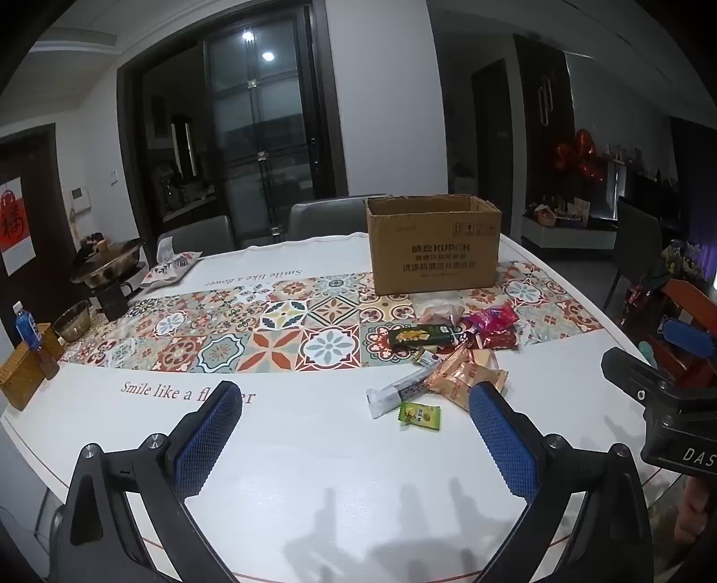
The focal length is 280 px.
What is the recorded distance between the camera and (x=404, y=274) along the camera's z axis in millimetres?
473

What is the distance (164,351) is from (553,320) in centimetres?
68.9

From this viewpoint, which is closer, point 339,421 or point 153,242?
point 339,421

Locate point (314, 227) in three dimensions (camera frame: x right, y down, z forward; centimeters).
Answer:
(-13.5, -25.8, 88.3)

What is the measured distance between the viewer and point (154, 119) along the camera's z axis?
5.554ft

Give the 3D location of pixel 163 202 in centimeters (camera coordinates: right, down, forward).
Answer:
(-209.3, -111.4, 232.7)

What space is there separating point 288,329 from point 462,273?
0.318 metres

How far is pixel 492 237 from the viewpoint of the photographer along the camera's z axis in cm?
42.6

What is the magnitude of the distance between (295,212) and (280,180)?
84.9 centimetres

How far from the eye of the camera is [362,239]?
789mm

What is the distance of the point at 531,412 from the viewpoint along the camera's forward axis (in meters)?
0.249

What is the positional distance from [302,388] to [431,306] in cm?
24.3

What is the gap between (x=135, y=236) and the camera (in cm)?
153.3

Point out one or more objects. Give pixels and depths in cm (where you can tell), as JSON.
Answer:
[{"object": "wicker box", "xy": [20, 377]}, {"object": "small green packet", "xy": [419, 415], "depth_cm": 26.2}, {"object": "dark green pack", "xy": [424, 337], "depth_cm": 35.5}, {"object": "white table", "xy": [314, 449], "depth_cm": 25.5}, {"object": "open brown cardboard box", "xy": [433, 251], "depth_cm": 44.7}, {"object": "long white bar", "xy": [399, 393], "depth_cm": 28.9}]

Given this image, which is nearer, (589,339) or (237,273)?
(589,339)

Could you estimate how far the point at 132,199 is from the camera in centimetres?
139.7

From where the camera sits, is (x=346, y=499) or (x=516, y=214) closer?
(x=346, y=499)

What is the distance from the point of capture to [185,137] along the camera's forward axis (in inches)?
108.28
